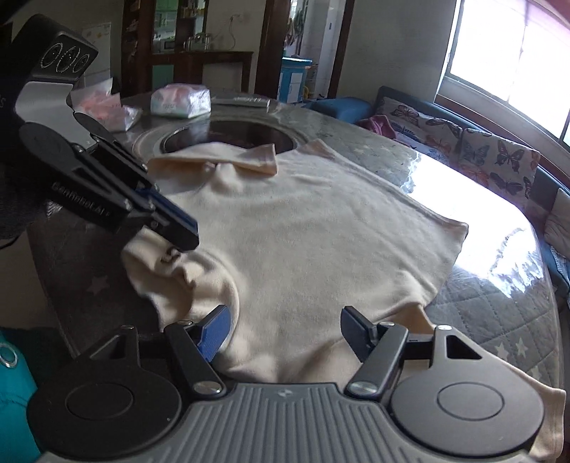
distance camera to the point at (275, 60): 89.9 inches
the point at (409, 67) ↔ the point at (275, 60) distance: 55.4 inches
the point at (409, 67) distance from viewpoint: 60.6 inches
the point at (179, 294) distance to camera: 7.5 inches
distance camera to the point at (66, 283): 7.1 inches
range offset the point at (307, 188) behind the point at (58, 301): 6.4 inches
distance the point at (58, 301) to the point at (66, 283): 0.8 inches
the point at (307, 188) / the point at (179, 294) distance: 8.1 inches
